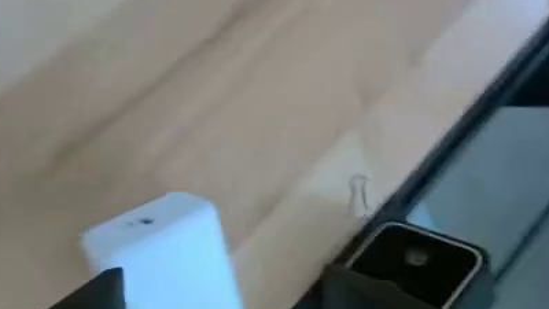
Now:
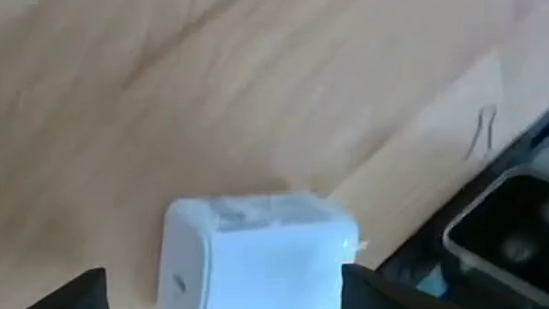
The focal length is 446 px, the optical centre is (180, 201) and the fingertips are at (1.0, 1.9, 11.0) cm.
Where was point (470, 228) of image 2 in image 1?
[363, 266]
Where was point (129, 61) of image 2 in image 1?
[51, 152]
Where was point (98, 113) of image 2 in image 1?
[26, 193]
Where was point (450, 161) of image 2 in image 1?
[335, 219]
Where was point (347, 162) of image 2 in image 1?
[246, 221]
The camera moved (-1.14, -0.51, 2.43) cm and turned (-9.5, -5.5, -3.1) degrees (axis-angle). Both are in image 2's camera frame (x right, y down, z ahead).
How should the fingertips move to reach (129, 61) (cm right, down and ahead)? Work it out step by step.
Match in image 1: (51, 152)
Lens distortion: small
With the camera's turn undone = (51, 152) rotated by (9.5, 5.5, 3.1) degrees = (98, 71)
Parallax in x = 98 - 129 = -31 px
Pixels from centre = 98 - 180 = -82 px
Depth = (focal length × move right - pixels from centre × move ahead) / parallax = (446 × (-1.14) - (-82) × 2.43) / (-31) = (-508.44 - (-199.26)) / (-31) = -309.18 / (-31) = 10.0 cm
Right of the camera = (x - centre x) × depth / focal length = (129 - 180) × 10.0 / 446 = -1.1 cm
Down from the camera = (y - centre y) × depth / focal length = (61 - 201) × 10.0 / 446 = -3.1 cm
Offset = (right, down, depth) - fingertips = (-1.1, -3.1, 10.0) - (1.0, 1.9, 11.0) = (-2.1, -5.0, -1.0) cm
Between the fingers? no
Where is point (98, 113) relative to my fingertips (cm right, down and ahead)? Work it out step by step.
Match in image 1: (26, 193)
Lens distortion: small
With the camera's turn undone = (26, 193) rotated by (9.5, 5.5, 3.1) degrees = (73, 112)
Parallax in x = 73 - 98 = -25 px
Pixels from centre = 73 - 180 = -107 px
Depth = (focal length × move right - pixels from centre × move ahead) / parallax = (446 × (-1.14) - (-107) × 2.43) / (-25) = (-508.44 - (-260.01)) / (-25) = -248.43 / (-25) = 9.9 cm
Right of the camera = (x - centre x) × depth / focal length = (98 - 180) × 9.9 / 446 = -1.8 cm
Down from the camera = (y - centre y) × depth / focal length = (113 - 201) × 9.9 / 446 = -2.0 cm
Offset = (right, down, depth) - fingertips = (-1.8, -2.0, 9.9) - (1.0, 1.9, 11.0) = (-2.8, -3.9, -1.1) cm
Between the fingers? no
